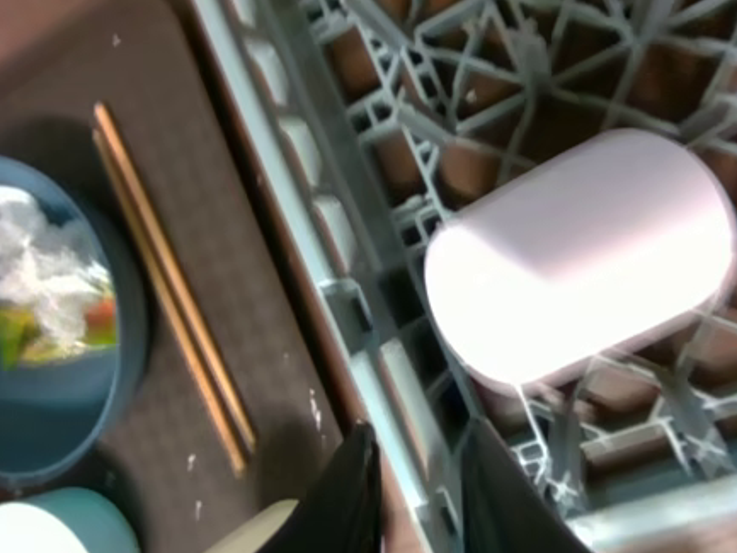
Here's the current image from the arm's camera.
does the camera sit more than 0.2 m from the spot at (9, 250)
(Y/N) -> Y
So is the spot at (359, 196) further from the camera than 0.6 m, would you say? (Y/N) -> N
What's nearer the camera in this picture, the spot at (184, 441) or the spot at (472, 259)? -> the spot at (472, 259)
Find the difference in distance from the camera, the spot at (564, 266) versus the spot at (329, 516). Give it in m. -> 0.088 m
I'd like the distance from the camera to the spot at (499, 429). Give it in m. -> 0.297 m
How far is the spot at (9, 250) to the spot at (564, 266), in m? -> 0.363 m
